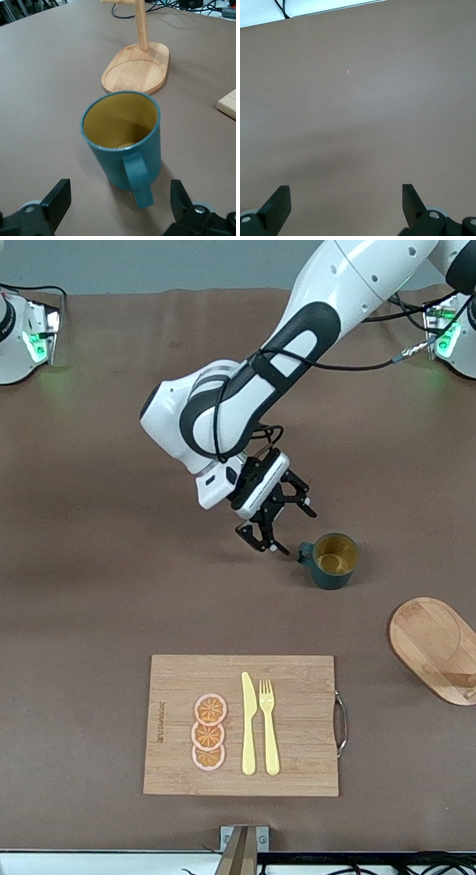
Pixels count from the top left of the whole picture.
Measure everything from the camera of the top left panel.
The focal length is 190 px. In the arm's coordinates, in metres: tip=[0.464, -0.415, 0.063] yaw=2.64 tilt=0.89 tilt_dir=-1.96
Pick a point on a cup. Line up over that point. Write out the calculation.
Cup: at (121, 143)
Spot straight below the gripper: (132, 220)
Offset right in the image ≈ -0.012 m
Offset up in the image ≈ 0.099 m
Image right, in the arm's axes = (cos(yaw), sin(yaw)) = (cos(2.64), sin(2.64)) = (-0.877, 0.481)
Image up, in the arm's axes = (-sin(yaw), cos(yaw)) = (-0.481, -0.877)
Move = offset right * image right + offset up * image up = -0.012 * (-0.877, 0.481) + 0.099 * (-0.481, -0.877) = (-0.037, -0.093) m
Goal = tip + move = (0.464, -0.415) + (-0.037, -0.093) = (0.427, -0.508) m
Distance to move = sqrt((-0.037)^2 + (-0.093)^2) = 0.100 m
Lined up before the move (within 0.02 m)? 0.100 >= 0.02, so no
